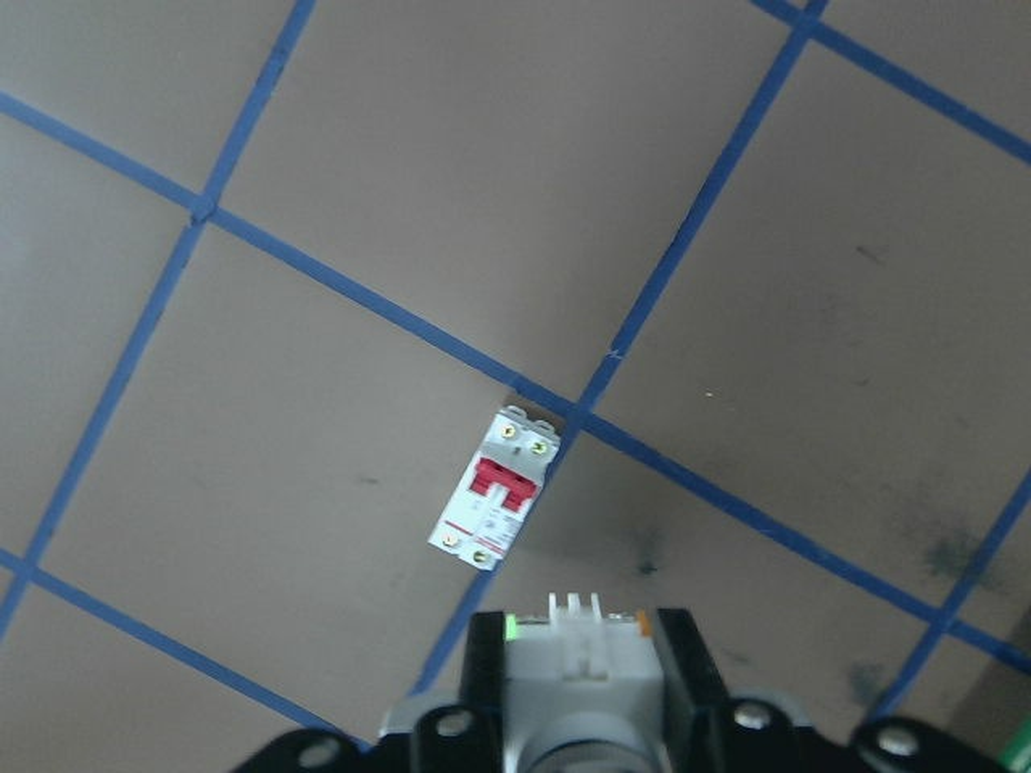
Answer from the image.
- When the white circuit breaker is the comparison point, does the button sit closer to the camera or farther from it?
- Closer.
- Is the white circuit breaker narrow enough for a parallel gripper with a 0.7 inches stroke? Return a boolean.
- False
